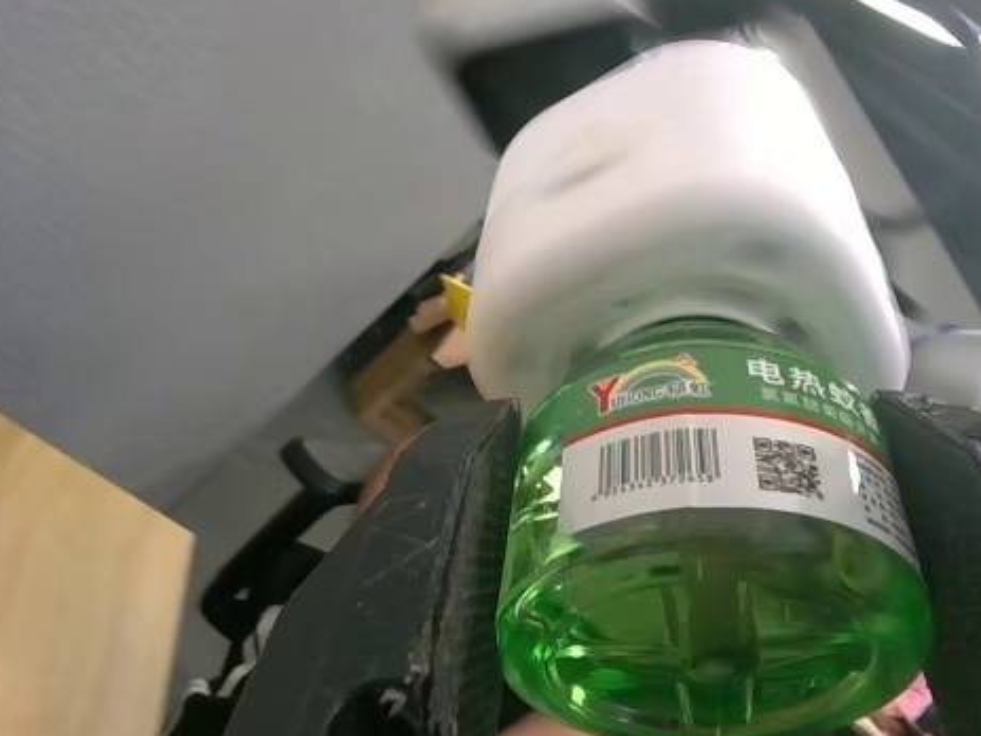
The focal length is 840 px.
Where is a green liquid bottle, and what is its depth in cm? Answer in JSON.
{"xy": [715, 589], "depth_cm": 7.4}
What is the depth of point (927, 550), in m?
0.081
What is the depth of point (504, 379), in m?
0.110
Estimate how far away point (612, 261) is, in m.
0.098
